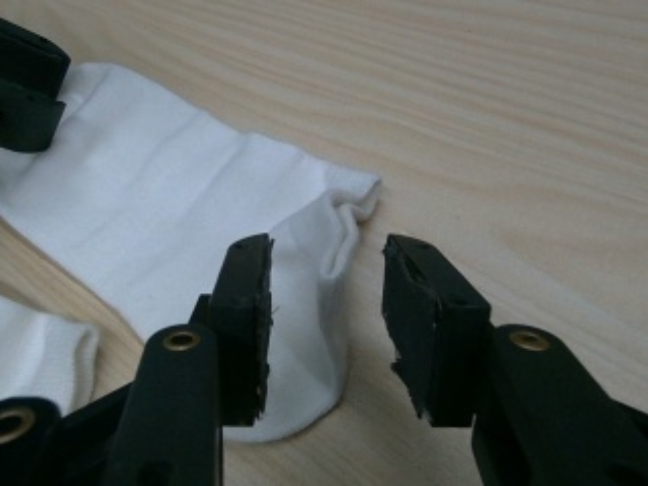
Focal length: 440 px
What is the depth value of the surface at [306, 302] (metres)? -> Looks like 0.114 metres.
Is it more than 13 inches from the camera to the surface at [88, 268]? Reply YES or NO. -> NO
